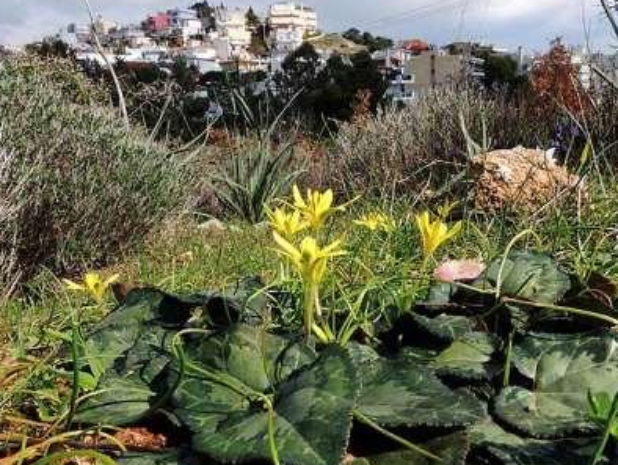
Along the camera's viewing axis, the brown rock seen at 521,181 is 3.01 m out.
The actual distance between the brown rock seen at 521,181 and point 501,421 is close to 1.37 m.
Between point 123,327 and point 388,369, the distance is 0.43 m.
Measured from the camera, point 501,421 is 1.73 m away.
